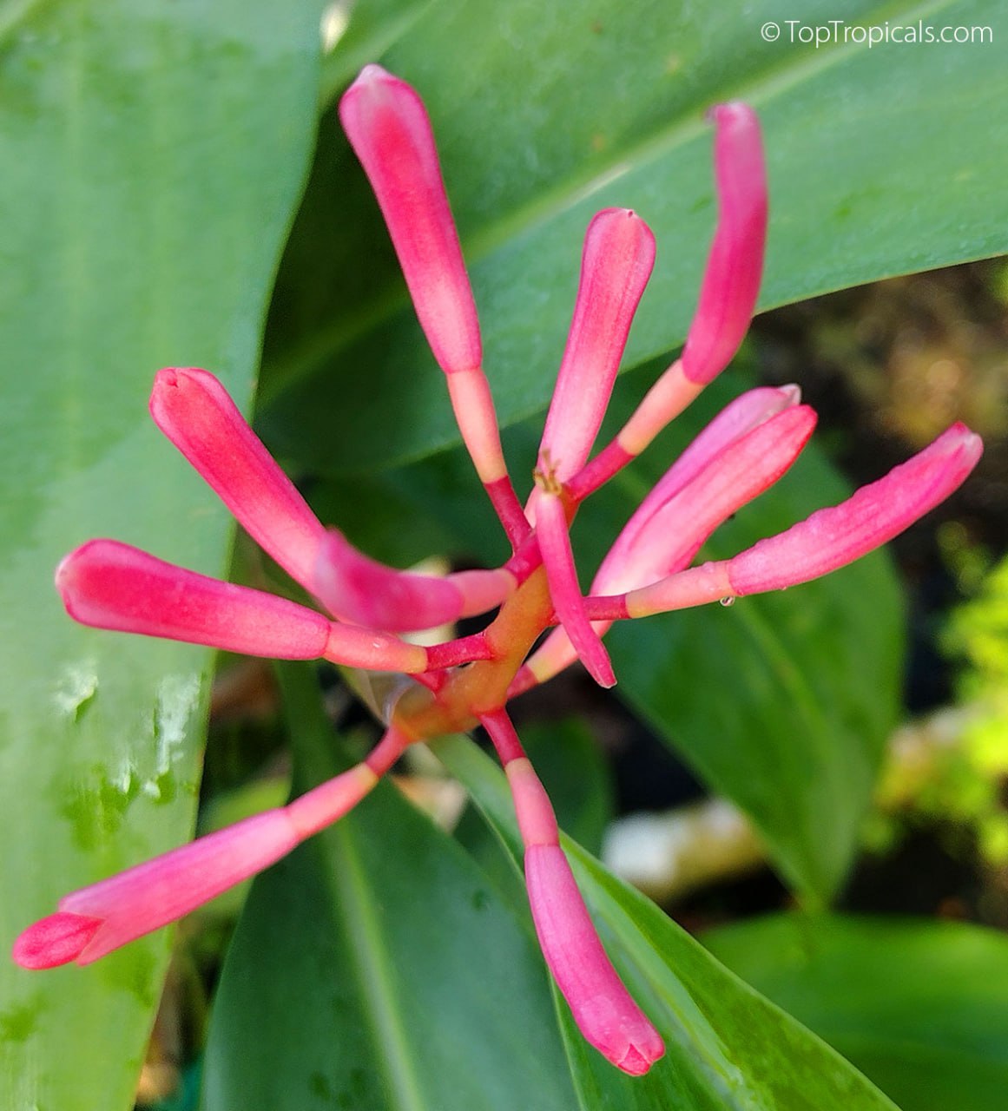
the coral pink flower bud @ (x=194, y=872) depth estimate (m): 0.15
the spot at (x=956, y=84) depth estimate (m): 0.19
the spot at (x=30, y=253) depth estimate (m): 0.18
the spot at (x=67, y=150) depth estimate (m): 0.19
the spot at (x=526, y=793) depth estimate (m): 0.16
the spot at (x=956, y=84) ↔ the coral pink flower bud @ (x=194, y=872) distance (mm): 147
